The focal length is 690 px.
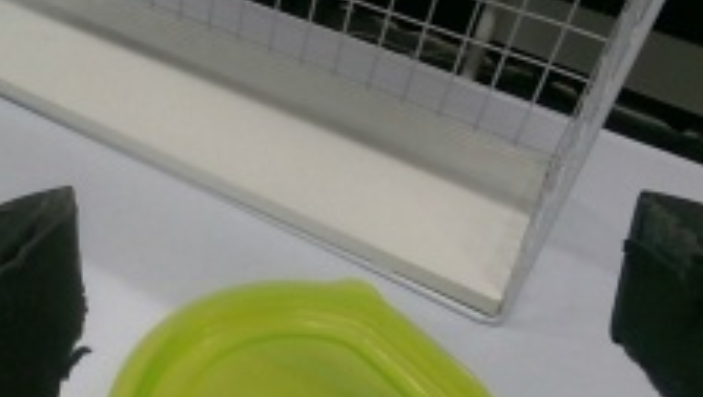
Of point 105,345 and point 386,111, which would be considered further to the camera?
point 386,111

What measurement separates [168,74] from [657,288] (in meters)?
0.382

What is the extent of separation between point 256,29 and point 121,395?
39.7 cm

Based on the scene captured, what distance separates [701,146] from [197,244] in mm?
2054

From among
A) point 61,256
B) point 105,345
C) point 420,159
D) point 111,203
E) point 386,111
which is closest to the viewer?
point 61,256

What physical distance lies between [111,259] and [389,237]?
0.133m

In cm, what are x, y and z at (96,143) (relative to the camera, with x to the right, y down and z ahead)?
(-14.2, -3.1, 36.8)

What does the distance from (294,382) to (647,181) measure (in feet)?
1.185

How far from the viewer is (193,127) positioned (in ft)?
1.257

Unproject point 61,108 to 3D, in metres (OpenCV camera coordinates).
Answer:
(-0.163, -0.051, 0.370)

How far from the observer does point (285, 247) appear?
13.24 inches

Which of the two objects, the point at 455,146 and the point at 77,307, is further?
the point at 455,146

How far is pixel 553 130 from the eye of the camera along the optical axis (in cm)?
49.9

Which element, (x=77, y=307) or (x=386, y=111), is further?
(x=386, y=111)

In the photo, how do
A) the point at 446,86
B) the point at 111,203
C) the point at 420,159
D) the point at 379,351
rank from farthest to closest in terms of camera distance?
the point at 446,86 > the point at 420,159 > the point at 111,203 > the point at 379,351

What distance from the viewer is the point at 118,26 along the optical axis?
465 millimetres

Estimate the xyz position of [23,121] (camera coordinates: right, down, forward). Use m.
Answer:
(-0.185, -0.044, 0.368)

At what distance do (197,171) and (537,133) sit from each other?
0.251 metres

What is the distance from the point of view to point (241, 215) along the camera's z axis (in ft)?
1.141

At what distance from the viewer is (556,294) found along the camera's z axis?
0.357 m

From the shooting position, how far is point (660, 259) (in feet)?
0.290

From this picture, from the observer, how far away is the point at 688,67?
1681 mm

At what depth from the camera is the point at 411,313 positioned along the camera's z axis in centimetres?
32.0
